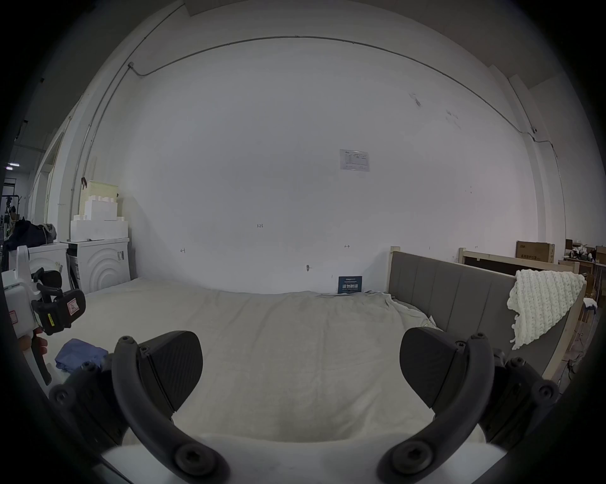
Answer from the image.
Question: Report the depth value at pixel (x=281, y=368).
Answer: 46.6 centimeters.

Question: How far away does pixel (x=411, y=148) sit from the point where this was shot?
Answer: 120.2 centimeters.

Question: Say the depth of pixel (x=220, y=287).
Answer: 122.9 centimeters.

